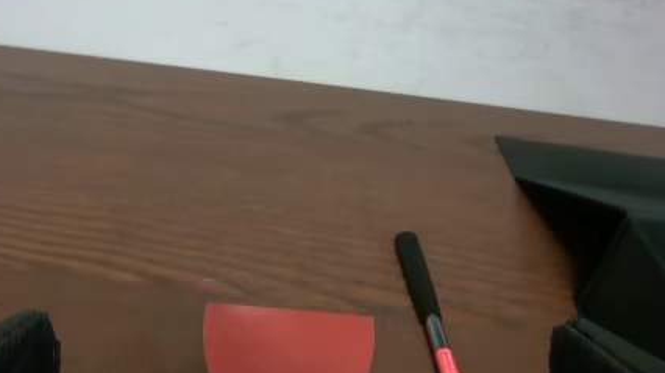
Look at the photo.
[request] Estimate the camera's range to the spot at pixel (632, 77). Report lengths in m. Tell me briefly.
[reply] Relative to the camera, the spot at pixel (632, 77) sits at a depth of 0.592 m.
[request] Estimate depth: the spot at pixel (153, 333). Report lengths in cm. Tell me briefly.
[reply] Looking through the camera, the spot at pixel (153, 333) is about 29.0 cm away.
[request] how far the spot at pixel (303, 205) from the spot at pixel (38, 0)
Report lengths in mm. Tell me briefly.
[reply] The spot at pixel (303, 205) and the spot at pixel (38, 0) are 432 mm apart.
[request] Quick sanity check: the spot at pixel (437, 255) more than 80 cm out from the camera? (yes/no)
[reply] No
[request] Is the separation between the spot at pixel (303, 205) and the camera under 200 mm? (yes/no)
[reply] No
